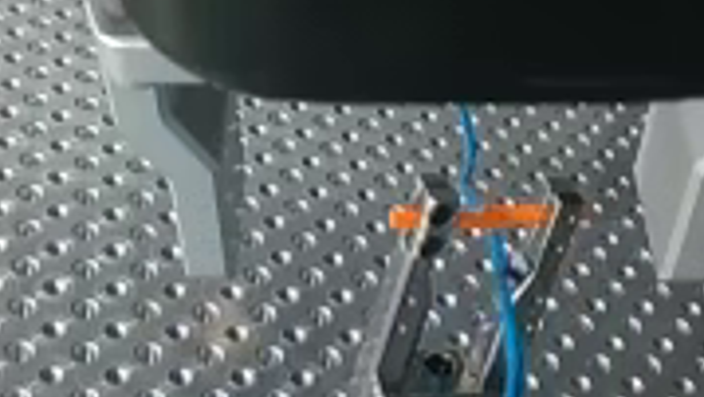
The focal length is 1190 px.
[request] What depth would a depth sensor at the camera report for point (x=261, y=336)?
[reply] 403 mm
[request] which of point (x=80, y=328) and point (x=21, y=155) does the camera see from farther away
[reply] point (x=21, y=155)
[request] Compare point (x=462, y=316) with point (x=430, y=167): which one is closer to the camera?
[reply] point (x=462, y=316)
